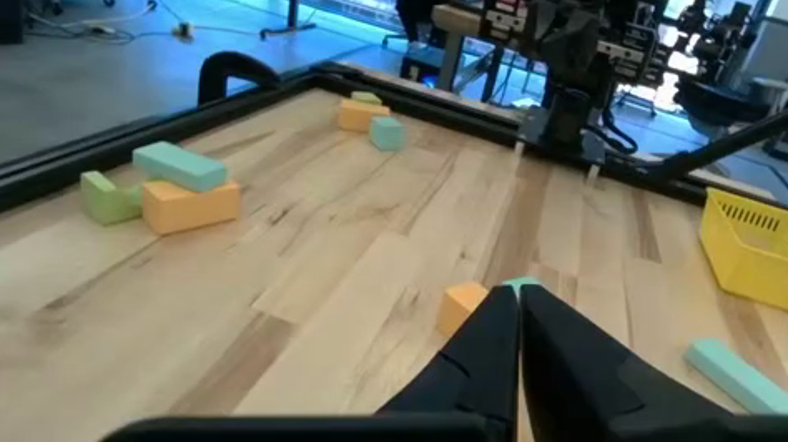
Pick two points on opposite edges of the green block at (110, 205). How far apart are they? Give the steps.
Physical size ≈ 3.1 cm
Edge pixels: (108, 180), (112, 223)
Size in the image = √((112 - 108)² + (223 - 180)²) = 43 px
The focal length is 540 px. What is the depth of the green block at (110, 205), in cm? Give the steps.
Depth = focal length × physical size / size in the image = 540 × 3.1 / 43 = 38.9 cm
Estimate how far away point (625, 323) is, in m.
0.44
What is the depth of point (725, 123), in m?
3.41
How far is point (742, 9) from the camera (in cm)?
194.8
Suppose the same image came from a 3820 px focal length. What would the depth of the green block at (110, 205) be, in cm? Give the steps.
Depth = focal length × physical size / size in the image = 3820 × 3.1 / 43 = 275.4 cm
